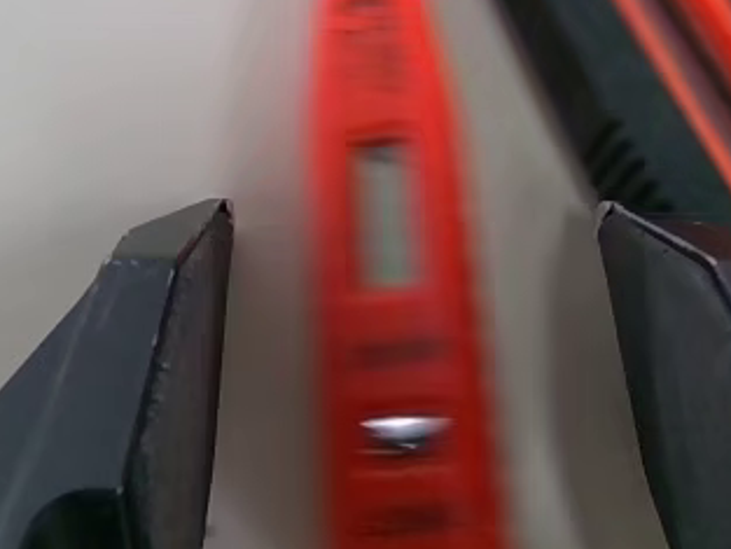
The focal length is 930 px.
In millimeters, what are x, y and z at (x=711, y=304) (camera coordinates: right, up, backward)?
(29, -2, -78)

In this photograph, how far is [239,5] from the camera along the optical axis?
0.372ft

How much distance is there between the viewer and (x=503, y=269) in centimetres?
10.8

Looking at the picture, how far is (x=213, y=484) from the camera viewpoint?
0.09 meters

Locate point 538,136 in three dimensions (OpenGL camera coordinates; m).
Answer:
(0.022, 0.018, -0.116)

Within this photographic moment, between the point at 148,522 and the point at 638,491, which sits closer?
the point at 148,522

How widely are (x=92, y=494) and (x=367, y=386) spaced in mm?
31

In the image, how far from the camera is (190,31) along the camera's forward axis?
0.365 ft

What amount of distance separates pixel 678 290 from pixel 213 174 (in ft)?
0.17

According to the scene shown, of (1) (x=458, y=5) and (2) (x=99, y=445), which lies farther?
(1) (x=458, y=5)

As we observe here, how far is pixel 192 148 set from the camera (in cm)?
10.7

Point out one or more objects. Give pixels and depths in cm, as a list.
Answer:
- orange-black utility knife [650, 92]: 10.3 cm
- slim orange tester screwdriver [381, 302]: 8.9 cm

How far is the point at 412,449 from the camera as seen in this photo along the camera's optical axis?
3.42 inches

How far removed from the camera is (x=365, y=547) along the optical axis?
85 mm

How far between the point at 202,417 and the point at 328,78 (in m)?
0.04

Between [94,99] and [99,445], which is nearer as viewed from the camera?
[99,445]

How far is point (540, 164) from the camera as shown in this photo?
0.11 meters

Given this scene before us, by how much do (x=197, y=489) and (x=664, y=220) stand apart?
53mm
